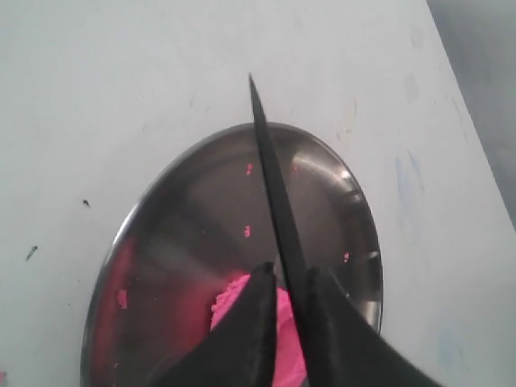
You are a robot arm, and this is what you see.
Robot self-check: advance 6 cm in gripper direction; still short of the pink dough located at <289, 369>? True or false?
True
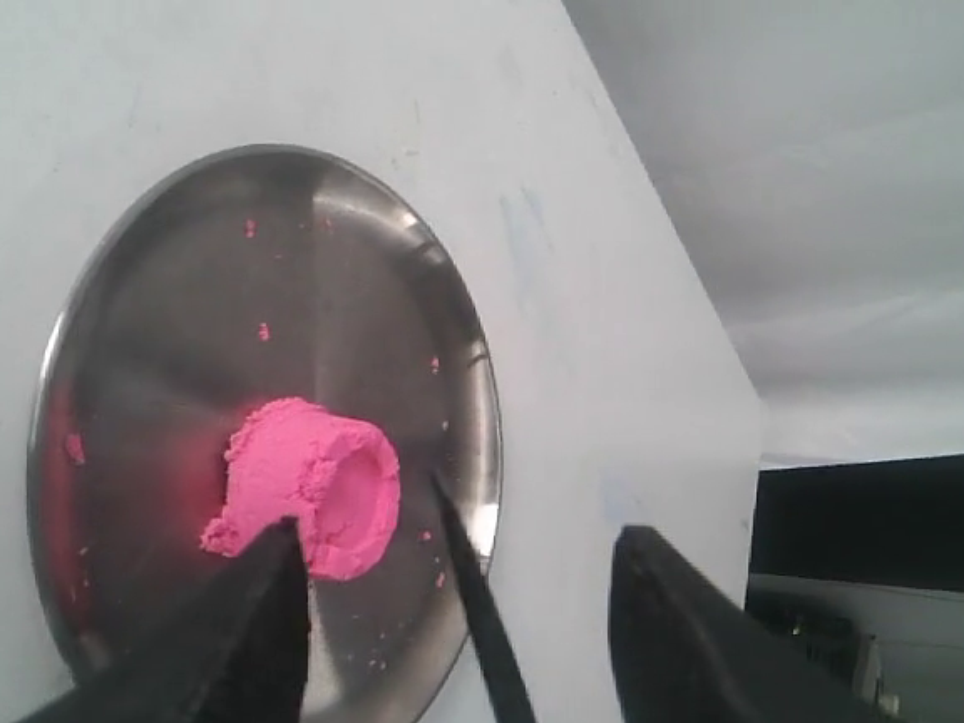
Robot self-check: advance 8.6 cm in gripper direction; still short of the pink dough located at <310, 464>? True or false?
True
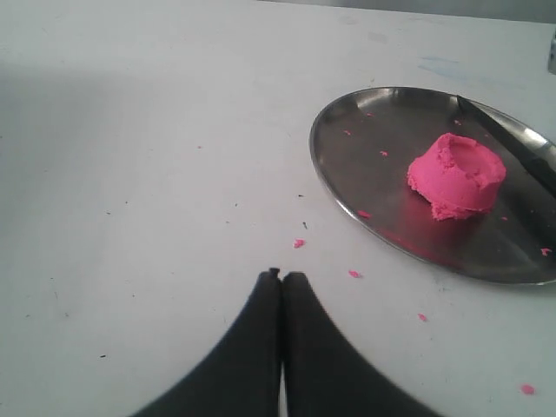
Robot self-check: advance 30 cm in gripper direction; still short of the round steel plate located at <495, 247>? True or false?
False
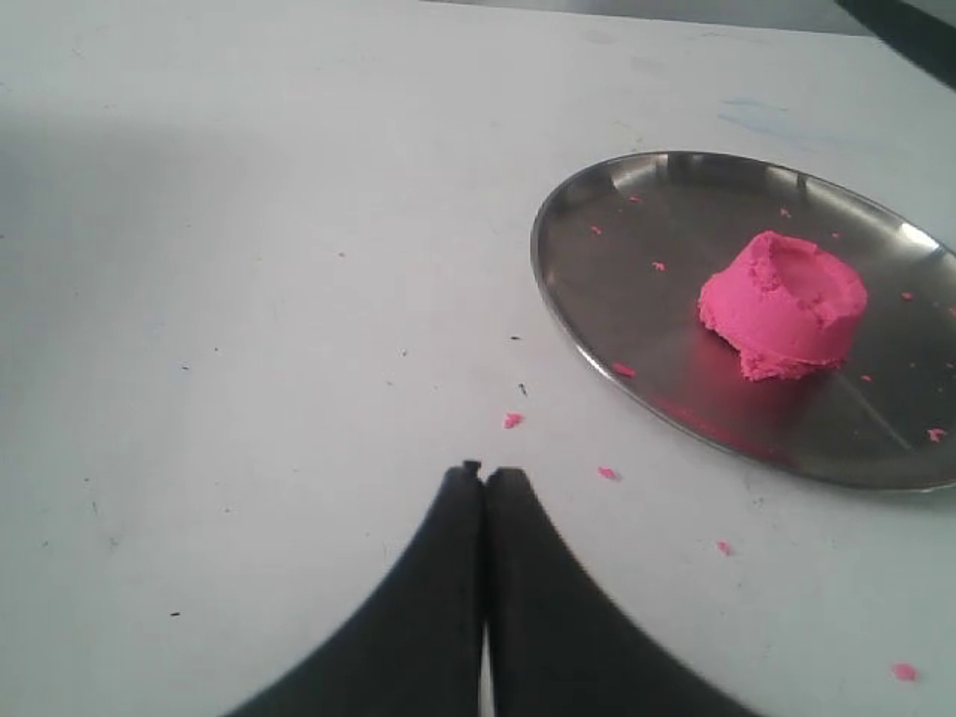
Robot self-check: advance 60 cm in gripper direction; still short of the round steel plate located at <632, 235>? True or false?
False
